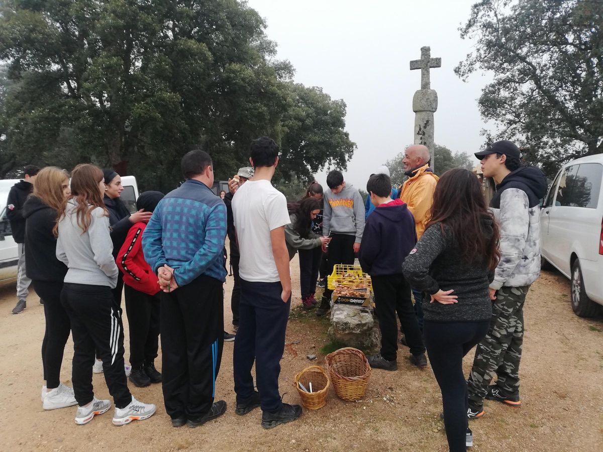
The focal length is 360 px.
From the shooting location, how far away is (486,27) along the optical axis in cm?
1266

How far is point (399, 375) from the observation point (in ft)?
10.9

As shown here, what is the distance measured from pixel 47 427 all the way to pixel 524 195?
390 centimetres

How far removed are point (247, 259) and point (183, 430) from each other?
1.35 metres

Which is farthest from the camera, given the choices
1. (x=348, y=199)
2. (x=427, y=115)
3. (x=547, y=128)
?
(x=547, y=128)

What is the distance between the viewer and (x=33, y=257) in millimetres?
2824

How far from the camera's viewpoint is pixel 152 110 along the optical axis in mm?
12172

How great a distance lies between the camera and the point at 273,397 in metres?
2.67

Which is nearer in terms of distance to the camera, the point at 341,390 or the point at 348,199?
the point at 341,390

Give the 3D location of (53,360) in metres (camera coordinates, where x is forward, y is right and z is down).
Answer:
(2.94, -2.03, 1.10)

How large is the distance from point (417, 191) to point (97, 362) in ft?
12.0

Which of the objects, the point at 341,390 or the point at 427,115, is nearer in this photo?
the point at 341,390

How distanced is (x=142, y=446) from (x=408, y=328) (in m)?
2.37

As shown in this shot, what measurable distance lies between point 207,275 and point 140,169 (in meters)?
15.9

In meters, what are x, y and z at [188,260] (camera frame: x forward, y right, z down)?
(2.46, -0.77, 0.24)

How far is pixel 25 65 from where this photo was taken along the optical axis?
12789 mm

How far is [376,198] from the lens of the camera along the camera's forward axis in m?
3.40

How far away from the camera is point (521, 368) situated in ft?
11.4

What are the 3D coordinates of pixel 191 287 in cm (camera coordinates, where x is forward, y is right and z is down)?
(247, -76, 42)

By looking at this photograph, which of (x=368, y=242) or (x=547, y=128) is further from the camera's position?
(x=547, y=128)

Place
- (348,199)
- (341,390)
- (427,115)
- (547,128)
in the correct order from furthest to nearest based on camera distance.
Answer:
(547,128), (427,115), (348,199), (341,390)

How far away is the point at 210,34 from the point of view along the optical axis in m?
14.3

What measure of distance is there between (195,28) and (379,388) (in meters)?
15.1
